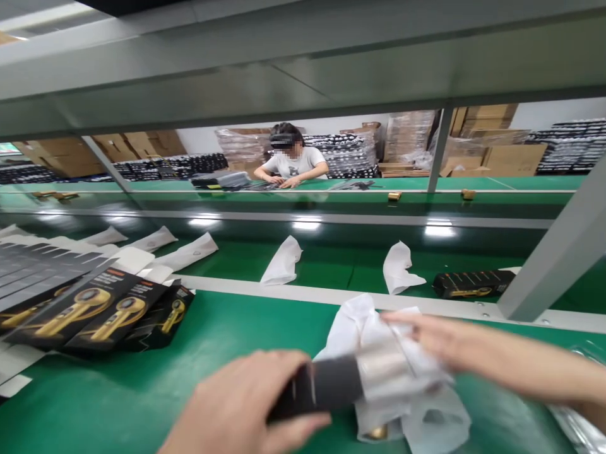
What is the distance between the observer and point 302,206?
5.742 ft

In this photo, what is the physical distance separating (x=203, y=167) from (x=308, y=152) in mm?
5039

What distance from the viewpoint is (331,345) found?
273mm

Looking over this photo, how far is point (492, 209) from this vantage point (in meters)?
0.72

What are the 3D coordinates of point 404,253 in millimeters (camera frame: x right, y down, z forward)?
(231, 80, 419)

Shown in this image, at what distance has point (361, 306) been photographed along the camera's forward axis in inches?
11.80

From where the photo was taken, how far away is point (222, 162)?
18.591 feet

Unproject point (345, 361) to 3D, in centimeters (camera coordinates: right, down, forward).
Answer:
(3.6, 14.9, 16.5)

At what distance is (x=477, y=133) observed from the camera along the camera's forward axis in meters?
2.84

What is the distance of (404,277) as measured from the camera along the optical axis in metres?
0.36

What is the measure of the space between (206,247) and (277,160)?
44.30 inches

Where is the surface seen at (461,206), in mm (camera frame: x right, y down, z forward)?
(726, -124, 794)

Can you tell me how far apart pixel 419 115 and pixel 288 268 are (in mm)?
5561

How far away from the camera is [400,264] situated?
0.40 meters

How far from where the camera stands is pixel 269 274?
0.45 meters
